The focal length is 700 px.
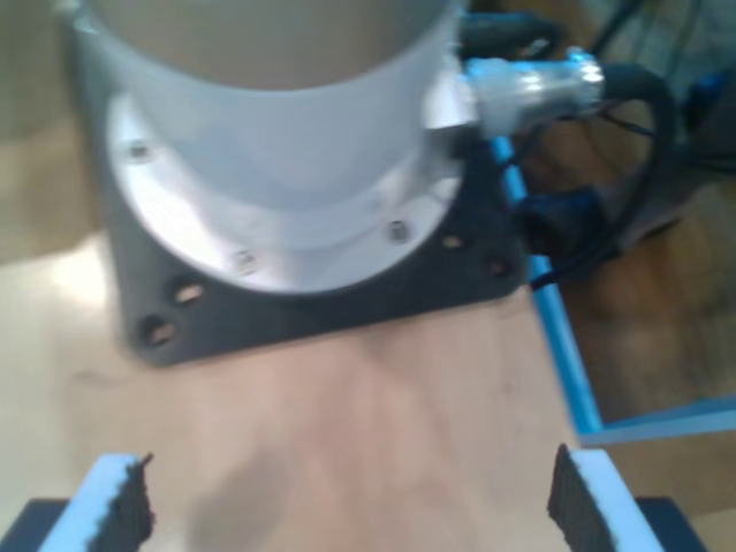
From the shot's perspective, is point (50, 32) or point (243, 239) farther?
point (50, 32)

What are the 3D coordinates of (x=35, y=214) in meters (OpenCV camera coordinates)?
(-0.118, -0.022, 0.251)

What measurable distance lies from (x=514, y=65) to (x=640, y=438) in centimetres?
48.7

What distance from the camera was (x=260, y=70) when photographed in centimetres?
11.8

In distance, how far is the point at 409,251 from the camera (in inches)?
9.42

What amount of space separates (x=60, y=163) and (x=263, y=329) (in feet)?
0.32

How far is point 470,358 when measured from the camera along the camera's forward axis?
0.25m

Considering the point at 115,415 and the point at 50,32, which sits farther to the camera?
the point at 50,32

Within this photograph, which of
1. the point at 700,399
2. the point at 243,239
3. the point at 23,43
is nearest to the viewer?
the point at 243,239

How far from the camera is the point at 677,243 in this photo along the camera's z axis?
3.594 ft

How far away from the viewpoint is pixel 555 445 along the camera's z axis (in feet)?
0.80

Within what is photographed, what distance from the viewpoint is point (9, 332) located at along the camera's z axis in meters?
0.24

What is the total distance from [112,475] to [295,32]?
7.8 centimetres

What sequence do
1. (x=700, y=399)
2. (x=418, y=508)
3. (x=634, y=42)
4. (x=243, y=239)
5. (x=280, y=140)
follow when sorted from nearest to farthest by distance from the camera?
(x=280, y=140)
(x=243, y=239)
(x=418, y=508)
(x=700, y=399)
(x=634, y=42)

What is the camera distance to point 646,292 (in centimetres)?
107.4

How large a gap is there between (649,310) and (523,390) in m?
0.90

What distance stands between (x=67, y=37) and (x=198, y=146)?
5.99 inches

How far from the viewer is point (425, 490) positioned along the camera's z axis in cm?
23.9

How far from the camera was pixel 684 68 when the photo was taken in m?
1.19

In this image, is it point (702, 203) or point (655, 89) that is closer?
point (655, 89)

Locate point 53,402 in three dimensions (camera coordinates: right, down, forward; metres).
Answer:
(-0.106, 0.043, 0.238)

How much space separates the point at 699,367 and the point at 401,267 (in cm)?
95.3

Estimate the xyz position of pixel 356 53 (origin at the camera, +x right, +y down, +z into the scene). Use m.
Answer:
(-0.002, -0.037, 0.119)
